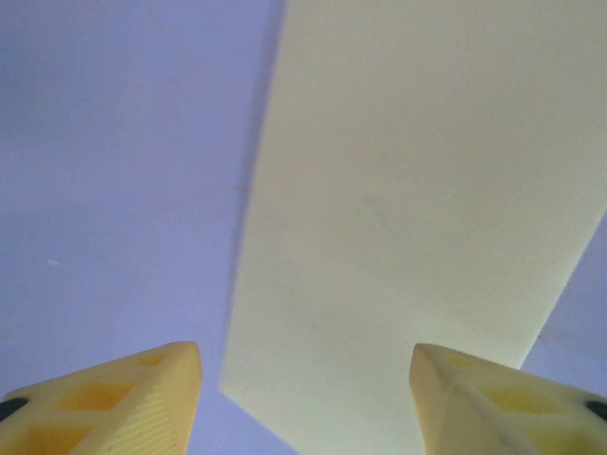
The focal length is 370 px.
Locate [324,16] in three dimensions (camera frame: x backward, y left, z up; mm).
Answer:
(-112, -7, 64)

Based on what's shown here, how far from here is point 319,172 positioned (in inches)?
4.88

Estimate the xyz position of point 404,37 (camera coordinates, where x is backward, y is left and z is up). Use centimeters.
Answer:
(-10.4, -2.9, 5.3)

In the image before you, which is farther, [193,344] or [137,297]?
[137,297]

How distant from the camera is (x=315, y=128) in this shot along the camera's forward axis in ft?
0.40

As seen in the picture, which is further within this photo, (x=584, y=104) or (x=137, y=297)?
(x=137, y=297)

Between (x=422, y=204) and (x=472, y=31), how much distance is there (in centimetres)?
4.7

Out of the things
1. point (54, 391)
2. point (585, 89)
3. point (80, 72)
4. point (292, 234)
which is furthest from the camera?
point (80, 72)

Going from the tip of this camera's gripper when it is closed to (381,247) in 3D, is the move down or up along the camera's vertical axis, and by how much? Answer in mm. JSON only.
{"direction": "up", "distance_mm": 27}

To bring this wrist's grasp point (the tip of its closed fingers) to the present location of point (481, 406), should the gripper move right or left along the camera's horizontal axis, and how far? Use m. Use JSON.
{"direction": "right", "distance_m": 0.029}

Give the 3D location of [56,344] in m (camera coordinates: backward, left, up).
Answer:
(-0.222, 0.147, -0.070)

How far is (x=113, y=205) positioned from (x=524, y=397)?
0.17m

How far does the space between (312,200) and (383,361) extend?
6.1 centimetres

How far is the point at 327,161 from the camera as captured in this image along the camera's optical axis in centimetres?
12.2

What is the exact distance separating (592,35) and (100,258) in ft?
0.67

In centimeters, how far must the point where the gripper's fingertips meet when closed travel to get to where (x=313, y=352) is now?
4.9

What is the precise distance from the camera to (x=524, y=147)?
0.10m

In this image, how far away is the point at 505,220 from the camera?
0.10 m

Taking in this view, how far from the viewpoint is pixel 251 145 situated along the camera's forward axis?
5.23 inches

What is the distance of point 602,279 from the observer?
9.6cm

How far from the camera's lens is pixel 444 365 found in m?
0.08

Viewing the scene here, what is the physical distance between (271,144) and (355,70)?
0.04 m

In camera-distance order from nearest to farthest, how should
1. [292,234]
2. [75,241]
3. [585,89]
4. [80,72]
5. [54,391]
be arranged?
[54,391], [585,89], [292,234], [80,72], [75,241]

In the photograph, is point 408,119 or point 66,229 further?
point 66,229

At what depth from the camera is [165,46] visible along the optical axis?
140 millimetres

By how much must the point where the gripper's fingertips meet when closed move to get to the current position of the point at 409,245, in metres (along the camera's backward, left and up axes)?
(-0.022, -0.032, 0.028)

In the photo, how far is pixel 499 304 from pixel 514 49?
0.07 meters
